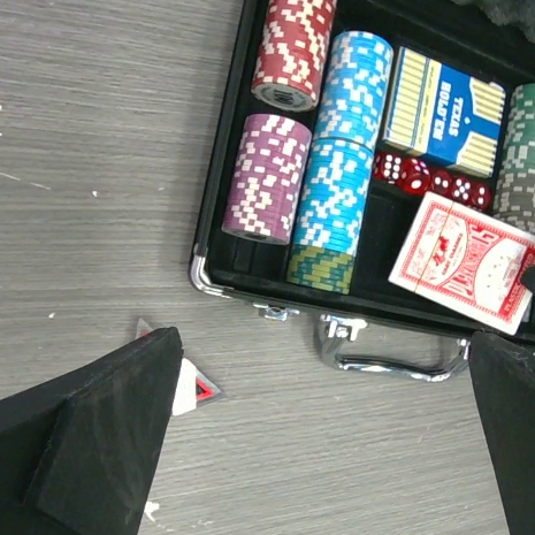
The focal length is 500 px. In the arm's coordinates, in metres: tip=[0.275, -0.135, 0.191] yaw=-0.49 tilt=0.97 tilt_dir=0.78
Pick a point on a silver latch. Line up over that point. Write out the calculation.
Silver latch: at (273, 313)
Going straight down, the gripper lands at: (214, 315)
Gap right in the image: about 0.027 m
Gap up in the image: about 0.002 m
Image right, in the arm's axes = (cos(yaw), sin(yaw)) = (cos(-0.49), sin(-0.49)) = (0.882, -0.471)
Image up, in the arm's axes = (-sin(yaw), cos(yaw)) = (0.471, 0.882)
Move = gap right * image right + gap up * image up = 0.027 * (0.882, -0.471) + 0.002 * (0.471, 0.882) = (0.025, -0.011) m
Goal = tip + move = (0.275, -0.135) + (0.025, -0.011) = (0.300, -0.146) m
Distance to move = sqrt(0.025^2 + (-0.011)^2) = 0.027 m
Lined up before moving (within 0.02 m)? 0.027 >= 0.02, so no
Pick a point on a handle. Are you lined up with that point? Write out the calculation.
Handle: at (337, 328)
Going straight down, the gripper lands at: (214, 315)
Gap right in the image: about 0.071 m
Gap up in the image: about -0.008 m
Image right, in the arm's axes = (cos(yaw), sin(yaw)) = (cos(-0.49), sin(-0.49)) = (0.882, -0.471)
Image up, in the arm's axes = (-sin(yaw), cos(yaw)) = (0.471, 0.882)
Move = gap right * image right + gap up * image up = 0.071 * (0.882, -0.471) + (-0.008) * (0.471, 0.882) = (0.059, -0.040) m
Goal = tip + move = (0.275, -0.135) + (0.059, -0.040) = (0.334, -0.175) m
Distance to move = sqrt(0.059^2 + (-0.040)^2) = 0.071 m
Lined up (within 0.02 m)? 0.071 >= 0.02, so no
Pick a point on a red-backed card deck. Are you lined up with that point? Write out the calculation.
Red-backed card deck: at (466, 258)
Going straight down, the gripper lands at: (214, 315)
Gap right in the image: about 0.155 m
Gap up in the image: about 0.037 m
Image right, in the arm's axes = (cos(yaw), sin(yaw)) = (cos(-0.49), sin(-0.49)) = (0.882, -0.471)
Image up, in the arm's axes = (-sin(yaw), cos(yaw)) = (0.471, 0.882)
Move = gap right * image right + gap up * image up = 0.155 * (0.882, -0.471) + 0.037 * (0.471, 0.882) = (0.154, -0.040) m
Goal = tip + move = (0.275, -0.135) + (0.154, -0.040) = (0.429, -0.175) m
Distance to move = sqrt(0.154^2 + (-0.040)^2) = 0.159 m
Lined up (within 0.02 m)? 0.159 >= 0.02, so no
